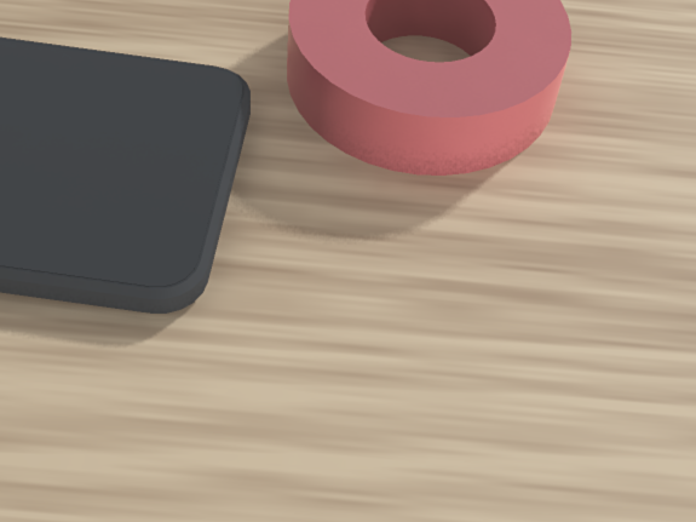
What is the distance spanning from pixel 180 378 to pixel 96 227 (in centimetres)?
3.9

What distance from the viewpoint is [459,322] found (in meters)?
0.25

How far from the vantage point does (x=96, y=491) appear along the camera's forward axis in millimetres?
216

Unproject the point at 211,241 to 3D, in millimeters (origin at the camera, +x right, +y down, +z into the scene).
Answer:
(-29, -4, 246)

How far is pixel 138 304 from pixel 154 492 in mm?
41

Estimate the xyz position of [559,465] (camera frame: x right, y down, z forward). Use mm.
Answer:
(41, 40, 226)

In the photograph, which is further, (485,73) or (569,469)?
(485,73)

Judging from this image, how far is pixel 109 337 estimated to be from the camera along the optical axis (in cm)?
23.7

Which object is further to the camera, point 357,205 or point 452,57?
point 452,57

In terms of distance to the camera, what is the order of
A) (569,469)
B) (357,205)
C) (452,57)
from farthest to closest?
1. (452,57)
2. (357,205)
3. (569,469)

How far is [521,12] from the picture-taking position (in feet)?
0.93

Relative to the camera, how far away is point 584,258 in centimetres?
25.9

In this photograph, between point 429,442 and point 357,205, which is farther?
point 357,205

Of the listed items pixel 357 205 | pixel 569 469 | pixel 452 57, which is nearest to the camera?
pixel 569 469

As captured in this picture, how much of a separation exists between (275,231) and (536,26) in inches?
3.28

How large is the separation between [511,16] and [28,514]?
0.528ft

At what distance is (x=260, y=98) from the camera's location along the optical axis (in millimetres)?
285

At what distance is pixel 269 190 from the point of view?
10.46 inches

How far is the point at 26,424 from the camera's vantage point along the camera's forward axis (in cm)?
22.3

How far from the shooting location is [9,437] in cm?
22.1

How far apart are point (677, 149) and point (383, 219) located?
7.8 cm

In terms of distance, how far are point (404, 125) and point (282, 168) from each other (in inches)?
1.23

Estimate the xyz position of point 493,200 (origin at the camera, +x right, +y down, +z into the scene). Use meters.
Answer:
(0.034, -0.014, 0.269)
